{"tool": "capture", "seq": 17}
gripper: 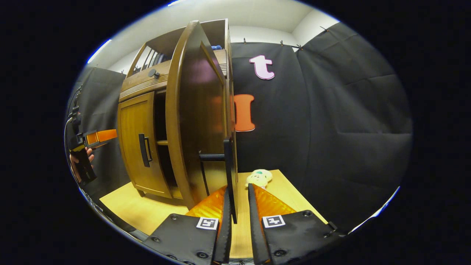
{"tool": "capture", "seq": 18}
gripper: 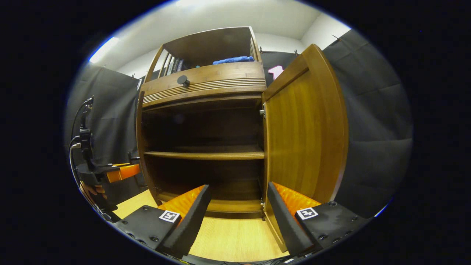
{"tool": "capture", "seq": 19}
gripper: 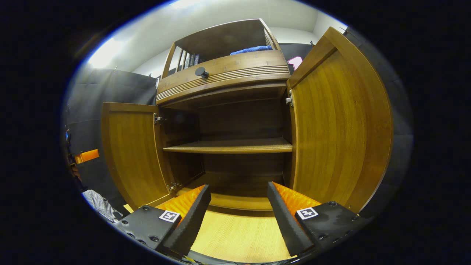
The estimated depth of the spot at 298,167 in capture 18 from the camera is 163 mm.
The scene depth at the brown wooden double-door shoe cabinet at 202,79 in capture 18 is 382 mm.
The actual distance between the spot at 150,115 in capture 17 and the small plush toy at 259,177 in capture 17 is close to 681 mm.
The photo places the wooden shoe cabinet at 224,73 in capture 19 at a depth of 356 mm.
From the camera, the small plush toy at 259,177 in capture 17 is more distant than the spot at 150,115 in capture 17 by 319 mm.
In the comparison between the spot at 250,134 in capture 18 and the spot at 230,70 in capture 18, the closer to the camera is the spot at 230,70 in capture 18.
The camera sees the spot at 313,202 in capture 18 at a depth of 77 mm.
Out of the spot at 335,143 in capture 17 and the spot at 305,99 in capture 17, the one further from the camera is the spot at 305,99 in capture 17.
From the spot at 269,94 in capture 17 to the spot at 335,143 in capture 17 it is 630 mm.
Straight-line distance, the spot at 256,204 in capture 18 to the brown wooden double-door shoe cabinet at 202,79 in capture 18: 605 mm.
